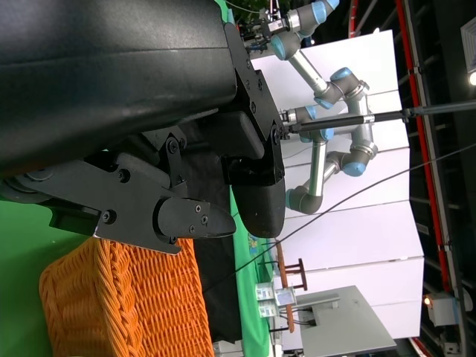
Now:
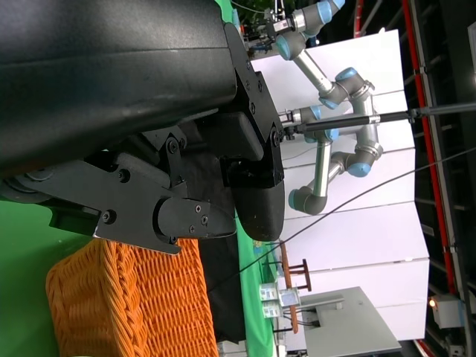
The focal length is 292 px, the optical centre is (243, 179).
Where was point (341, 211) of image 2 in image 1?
[336, 210]
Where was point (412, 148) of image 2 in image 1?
[406, 147]
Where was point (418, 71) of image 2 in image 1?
[412, 71]
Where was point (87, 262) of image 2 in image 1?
[81, 263]
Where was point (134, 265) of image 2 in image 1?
[129, 266]
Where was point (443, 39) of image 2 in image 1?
[437, 40]
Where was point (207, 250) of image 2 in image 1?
[202, 250]
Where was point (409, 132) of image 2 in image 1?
[403, 132]
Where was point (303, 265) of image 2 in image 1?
[299, 264]
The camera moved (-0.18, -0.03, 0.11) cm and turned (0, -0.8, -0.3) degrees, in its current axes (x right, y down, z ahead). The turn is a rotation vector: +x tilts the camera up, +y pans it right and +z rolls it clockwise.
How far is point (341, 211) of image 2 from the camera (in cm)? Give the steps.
In image 1: (336, 210)
Lens distortion: small
Corrected for the turn = (336, 210) rotated by (0, 0.8, 0.3) degrees = (340, 211)
Shift in x = 340 − 341 = -1 px, too small to triangulate
Estimated depth ≈ 210.3 cm
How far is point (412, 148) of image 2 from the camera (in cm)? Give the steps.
In image 1: (406, 147)
Lens distortion: small
Corrected for the turn = (406, 147) rotated by (0, 0.8, 0.3) degrees = (412, 148)
Shift in x = 412 − 412 = 0 px, too small to triangulate
Estimated depth ≈ 192.0 cm
